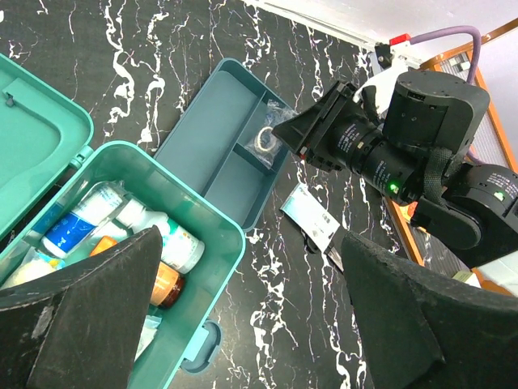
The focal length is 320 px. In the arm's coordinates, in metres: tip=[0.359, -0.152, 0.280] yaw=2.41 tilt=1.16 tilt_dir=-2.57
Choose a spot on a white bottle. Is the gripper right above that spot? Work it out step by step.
White bottle: pixel (182, 250)
Going straight down, the gripper lands at: (135, 254)
Gap right in the image ≈ 0.042 m
Gap up in the image ≈ 0.003 m
Image right, in the arm's axes = (cos(yaw), sin(yaw)) = (cos(2.41), sin(2.41)) = (-0.744, 0.668)
Image up, in the arm's axes = (-sin(yaw), cos(yaw)) = (-0.668, -0.744)
Move = gap right × image right + gap up × image up = 0.042 × (-0.744, 0.668) + 0.003 × (-0.668, -0.744) = (-0.033, 0.026) m
Target = tip + move = (0.359, -0.152) + (-0.033, 0.026) = (0.326, -0.126) m
Distance to move = √((-0.033)² + 0.026²) = 0.042 m
Lined up (within 0.02 m)? 0.042 ≥ 0.02, so no
